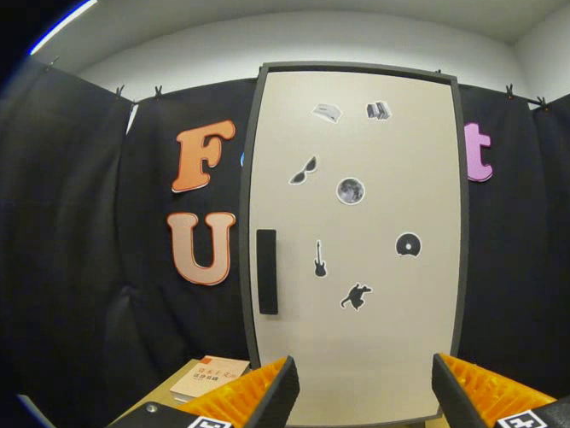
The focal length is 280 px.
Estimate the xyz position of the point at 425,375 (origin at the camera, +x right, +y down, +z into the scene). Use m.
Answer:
(0.194, 0.277, 0.311)

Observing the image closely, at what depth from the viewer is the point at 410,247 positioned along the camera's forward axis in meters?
0.337

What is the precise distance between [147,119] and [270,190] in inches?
43.21

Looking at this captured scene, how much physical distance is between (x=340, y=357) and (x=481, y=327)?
0.860 metres

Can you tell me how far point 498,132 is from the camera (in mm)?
846

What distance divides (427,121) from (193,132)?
3.066ft

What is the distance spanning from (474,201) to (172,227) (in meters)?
1.146

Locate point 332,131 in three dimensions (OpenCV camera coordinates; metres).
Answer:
(0.060, -0.133, 0.372)

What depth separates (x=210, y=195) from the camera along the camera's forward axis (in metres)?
1.000

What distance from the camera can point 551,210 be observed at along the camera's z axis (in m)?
0.715

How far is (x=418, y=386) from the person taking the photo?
311 mm

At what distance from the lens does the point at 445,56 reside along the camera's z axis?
95.3 centimetres

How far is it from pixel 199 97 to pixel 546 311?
1.747 m

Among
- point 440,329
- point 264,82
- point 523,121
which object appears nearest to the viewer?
point 440,329

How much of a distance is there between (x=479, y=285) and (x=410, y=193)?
31.65 inches

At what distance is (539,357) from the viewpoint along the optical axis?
2.012 ft

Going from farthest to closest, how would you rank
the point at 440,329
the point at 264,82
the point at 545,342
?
the point at 545,342 → the point at 264,82 → the point at 440,329

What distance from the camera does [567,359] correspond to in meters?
0.481

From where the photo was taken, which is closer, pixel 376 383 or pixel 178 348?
pixel 376 383

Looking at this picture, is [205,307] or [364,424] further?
[205,307]

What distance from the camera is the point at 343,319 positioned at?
343 mm

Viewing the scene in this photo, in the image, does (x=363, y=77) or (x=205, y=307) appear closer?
(x=363, y=77)

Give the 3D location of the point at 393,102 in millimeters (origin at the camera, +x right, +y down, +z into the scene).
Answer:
(146, -193, 361)
